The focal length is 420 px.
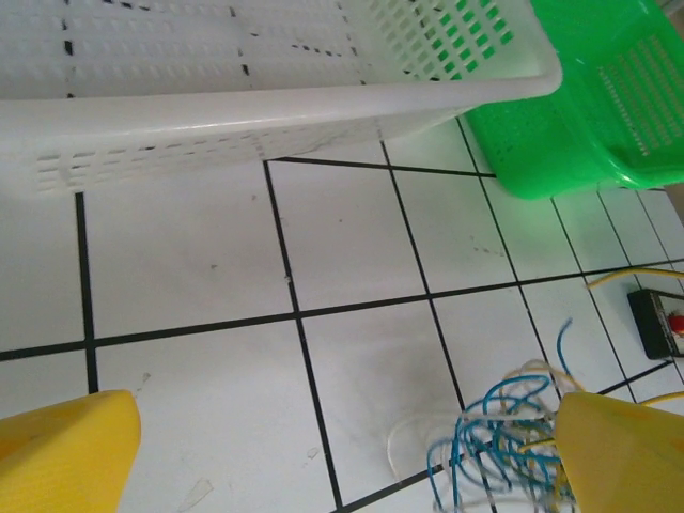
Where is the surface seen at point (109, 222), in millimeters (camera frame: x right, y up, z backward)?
(-110, 17, -201)

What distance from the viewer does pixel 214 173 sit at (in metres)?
0.239

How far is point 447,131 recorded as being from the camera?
367 millimetres

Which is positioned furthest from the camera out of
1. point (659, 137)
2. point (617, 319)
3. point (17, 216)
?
point (659, 137)

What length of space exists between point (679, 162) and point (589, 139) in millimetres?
335

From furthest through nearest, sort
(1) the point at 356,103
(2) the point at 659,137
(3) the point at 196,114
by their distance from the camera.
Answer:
(2) the point at 659,137 > (1) the point at 356,103 > (3) the point at 196,114

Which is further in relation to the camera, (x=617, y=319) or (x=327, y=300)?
(x=617, y=319)

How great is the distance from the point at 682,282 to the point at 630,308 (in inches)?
5.78

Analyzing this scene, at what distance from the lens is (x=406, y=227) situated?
300 millimetres

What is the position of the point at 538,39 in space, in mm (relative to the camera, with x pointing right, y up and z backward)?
(130, 144, -274)

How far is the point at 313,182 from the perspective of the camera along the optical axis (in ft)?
0.893

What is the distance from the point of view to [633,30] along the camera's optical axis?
528 mm

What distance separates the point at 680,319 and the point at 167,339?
1.535 feet

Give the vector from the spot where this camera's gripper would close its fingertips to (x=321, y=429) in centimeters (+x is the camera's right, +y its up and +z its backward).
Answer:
(-1.1, -5.3, -12.3)

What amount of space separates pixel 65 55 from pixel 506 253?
0.325m

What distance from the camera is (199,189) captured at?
0.230 meters

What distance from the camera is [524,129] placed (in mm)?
331

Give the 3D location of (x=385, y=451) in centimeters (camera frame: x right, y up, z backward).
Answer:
(2.5, -10.5, -22.9)

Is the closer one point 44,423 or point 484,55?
point 44,423

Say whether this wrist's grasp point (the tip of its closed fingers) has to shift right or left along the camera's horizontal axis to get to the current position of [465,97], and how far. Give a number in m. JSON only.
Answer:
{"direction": "right", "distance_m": 0.059}

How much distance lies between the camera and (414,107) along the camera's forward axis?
0.181m

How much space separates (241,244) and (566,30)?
0.523 meters

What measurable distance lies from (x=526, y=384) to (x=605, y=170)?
0.159 m

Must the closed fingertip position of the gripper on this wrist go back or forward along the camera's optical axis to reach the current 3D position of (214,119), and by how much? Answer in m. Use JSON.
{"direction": "forward", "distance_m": 0.032}

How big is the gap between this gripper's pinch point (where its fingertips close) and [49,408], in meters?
0.059

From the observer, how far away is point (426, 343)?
271 millimetres
